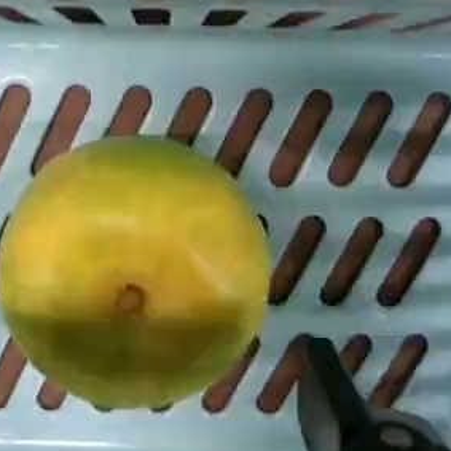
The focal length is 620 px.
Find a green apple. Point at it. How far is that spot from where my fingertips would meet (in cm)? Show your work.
Where the fingertips would meet: pixel (131, 349), depth ≈ 15.6 cm
Green apple: pixel (136, 273), depth ≈ 16.7 cm
Forward = object depth − fingertip depth = 16.7 − 15.6 = 1.1 cm
Right of the fingertips ≈ 0.1 cm
Down from the fingertips ≈ -1.7 cm
Distance = √(forward² + right² + down²) = √(1.1² + 0.1² + (-1.7)²) = 2.0 cm
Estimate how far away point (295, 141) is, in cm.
22.7
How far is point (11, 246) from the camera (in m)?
0.179
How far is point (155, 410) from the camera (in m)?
0.247
